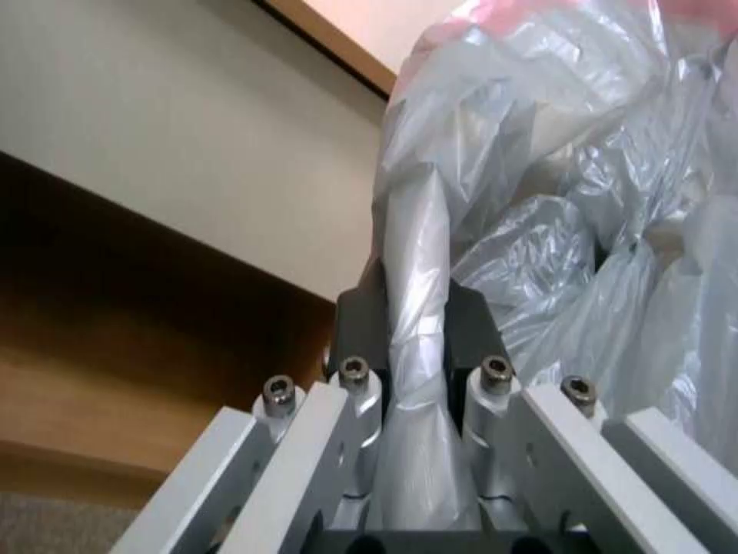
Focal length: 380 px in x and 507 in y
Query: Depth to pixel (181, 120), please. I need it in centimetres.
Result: 27 centimetres
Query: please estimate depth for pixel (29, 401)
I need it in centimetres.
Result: 38 centimetres
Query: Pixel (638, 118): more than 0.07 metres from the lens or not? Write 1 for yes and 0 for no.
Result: 1
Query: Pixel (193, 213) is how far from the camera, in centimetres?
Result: 29 centimetres
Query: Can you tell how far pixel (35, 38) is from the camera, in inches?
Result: 9 inches
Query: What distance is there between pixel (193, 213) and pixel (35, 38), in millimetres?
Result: 120 millimetres
